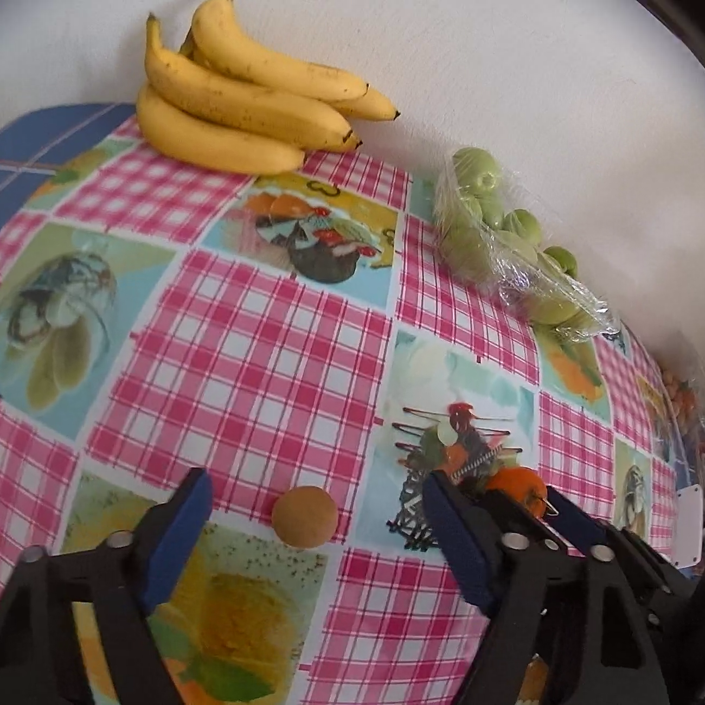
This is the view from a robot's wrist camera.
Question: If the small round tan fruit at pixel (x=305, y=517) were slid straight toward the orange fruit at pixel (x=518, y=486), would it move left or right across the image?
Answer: right

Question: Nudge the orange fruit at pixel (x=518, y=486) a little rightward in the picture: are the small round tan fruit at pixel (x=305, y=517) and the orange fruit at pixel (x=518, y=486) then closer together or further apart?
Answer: further apart

